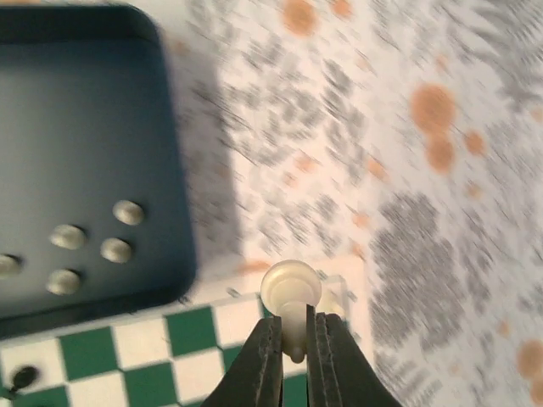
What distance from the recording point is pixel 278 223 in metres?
0.297

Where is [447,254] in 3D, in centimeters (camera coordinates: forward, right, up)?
(33.0, 16.5, -4.8)

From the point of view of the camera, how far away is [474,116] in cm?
32.9

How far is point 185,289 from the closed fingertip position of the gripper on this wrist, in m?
0.177

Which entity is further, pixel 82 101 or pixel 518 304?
pixel 518 304

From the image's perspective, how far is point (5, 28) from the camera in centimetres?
23.0

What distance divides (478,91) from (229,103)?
0.231 metres

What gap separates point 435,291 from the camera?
0.330 metres

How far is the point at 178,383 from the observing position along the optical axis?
286mm

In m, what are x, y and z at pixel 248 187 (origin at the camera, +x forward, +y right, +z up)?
(0.291, -0.018, 0.012)

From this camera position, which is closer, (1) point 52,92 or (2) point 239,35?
(1) point 52,92

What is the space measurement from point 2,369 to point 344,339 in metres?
0.289

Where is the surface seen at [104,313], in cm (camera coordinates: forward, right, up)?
(24.3, -10.9, -7.2)

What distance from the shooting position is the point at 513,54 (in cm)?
33.4

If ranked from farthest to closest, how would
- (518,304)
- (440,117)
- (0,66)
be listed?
(518,304) > (440,117) > (0,66)

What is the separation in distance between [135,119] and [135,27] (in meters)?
0.061

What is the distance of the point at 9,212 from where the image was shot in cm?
25.8

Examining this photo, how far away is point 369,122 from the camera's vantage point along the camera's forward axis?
0.308 metres

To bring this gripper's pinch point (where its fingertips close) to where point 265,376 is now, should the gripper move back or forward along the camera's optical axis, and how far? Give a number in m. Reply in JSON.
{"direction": "back", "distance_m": 0.031}

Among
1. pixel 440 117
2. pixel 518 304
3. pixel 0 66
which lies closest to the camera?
pixel 0 66

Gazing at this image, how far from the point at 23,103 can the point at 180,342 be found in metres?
0.203

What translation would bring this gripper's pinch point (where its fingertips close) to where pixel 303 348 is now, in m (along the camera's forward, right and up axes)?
(-0.001, 0.001, -0.003)

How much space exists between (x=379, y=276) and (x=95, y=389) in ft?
0.794

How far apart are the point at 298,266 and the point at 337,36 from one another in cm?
24.7

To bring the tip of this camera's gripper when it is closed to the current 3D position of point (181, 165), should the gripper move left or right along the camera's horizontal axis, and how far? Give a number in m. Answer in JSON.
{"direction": "left", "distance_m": 0.071}

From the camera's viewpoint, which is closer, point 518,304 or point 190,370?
point 190,370

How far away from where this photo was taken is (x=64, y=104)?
261mm
